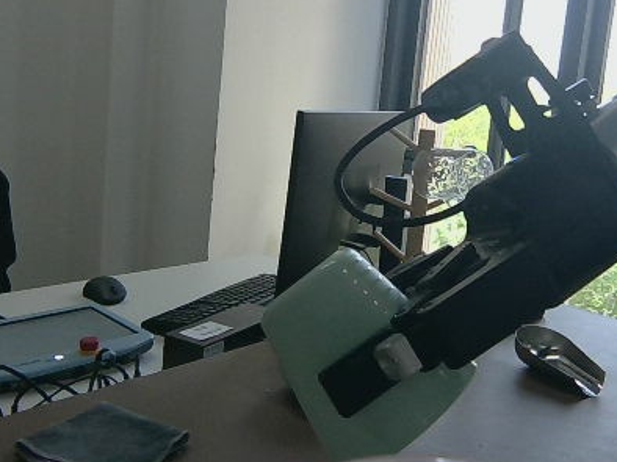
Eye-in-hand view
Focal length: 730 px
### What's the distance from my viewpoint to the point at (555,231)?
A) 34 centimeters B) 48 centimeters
A) 34 centimeters

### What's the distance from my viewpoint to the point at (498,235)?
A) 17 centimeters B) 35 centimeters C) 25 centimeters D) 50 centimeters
B) 35 centimeters

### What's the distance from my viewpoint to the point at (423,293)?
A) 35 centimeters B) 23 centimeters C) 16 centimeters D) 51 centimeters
A) 35 centimeters

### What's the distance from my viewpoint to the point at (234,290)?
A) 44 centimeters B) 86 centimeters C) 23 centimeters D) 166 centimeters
D) 166 centimeters

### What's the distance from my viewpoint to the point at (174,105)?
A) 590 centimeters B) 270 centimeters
B) 270 centimeters

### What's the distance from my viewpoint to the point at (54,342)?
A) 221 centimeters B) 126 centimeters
B) 126 centimeters

